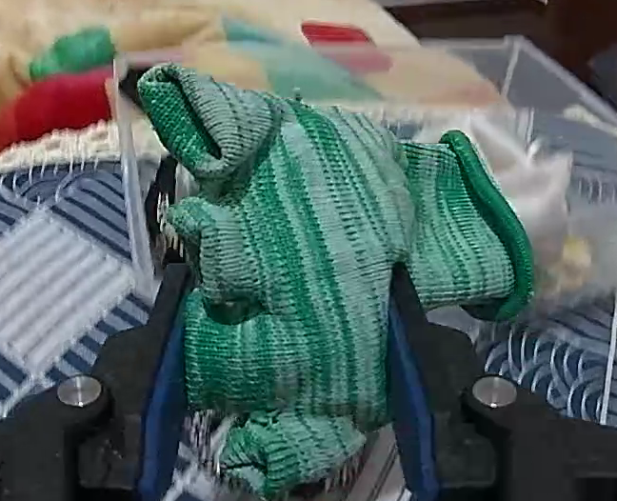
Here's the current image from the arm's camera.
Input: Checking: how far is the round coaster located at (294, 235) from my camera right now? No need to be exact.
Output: can't see any round coaster
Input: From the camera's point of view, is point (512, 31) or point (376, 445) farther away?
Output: point (512, 31)
